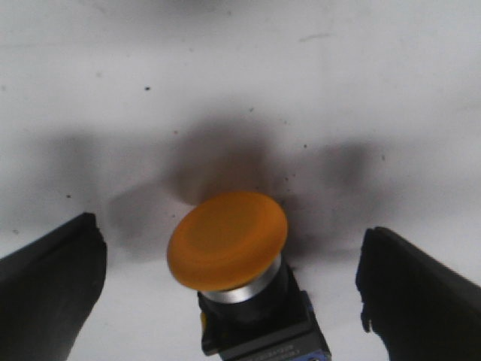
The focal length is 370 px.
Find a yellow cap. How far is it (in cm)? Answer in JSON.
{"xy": [229, 240], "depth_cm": 10.8}
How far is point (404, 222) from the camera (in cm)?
14.8
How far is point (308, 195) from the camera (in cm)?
13.7
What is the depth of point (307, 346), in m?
0.12
